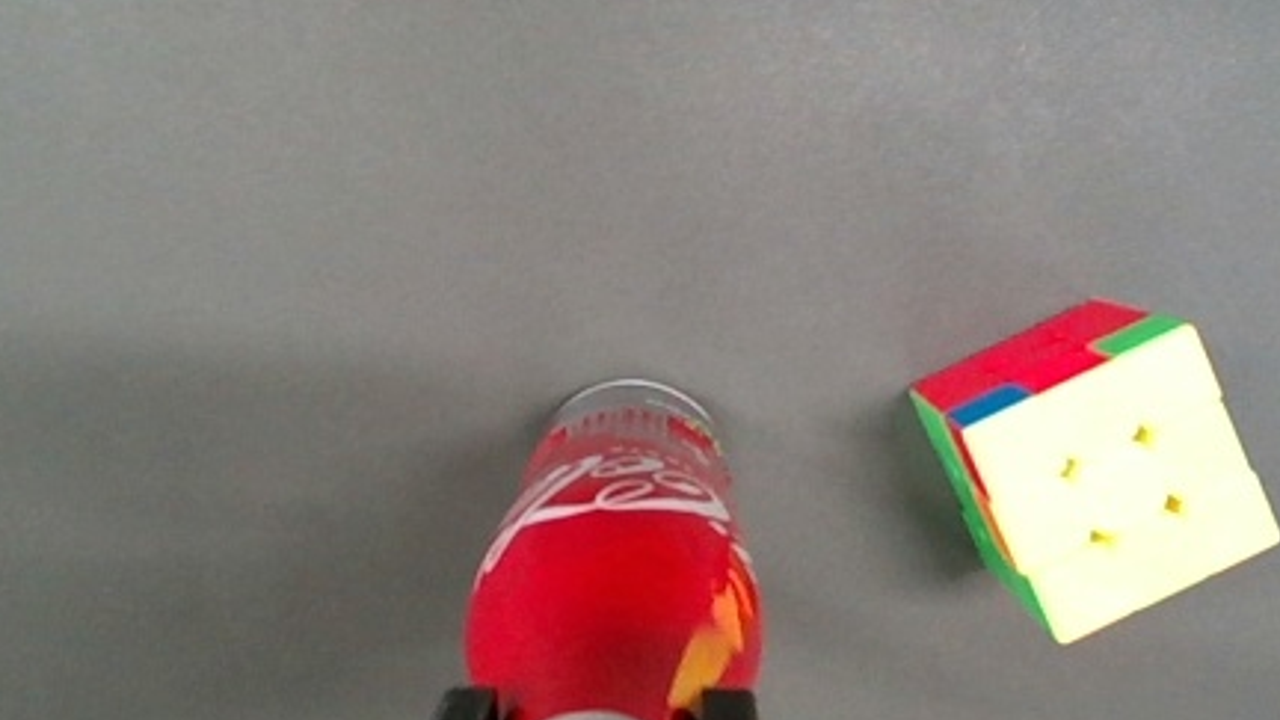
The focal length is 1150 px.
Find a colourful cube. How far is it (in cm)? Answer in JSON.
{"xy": [1088, 445], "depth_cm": 25.0}
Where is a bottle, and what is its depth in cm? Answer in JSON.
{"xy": [614, 597], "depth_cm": 16.2}
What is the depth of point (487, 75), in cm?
28.2
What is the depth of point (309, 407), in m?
0.292
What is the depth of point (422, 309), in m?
0.290
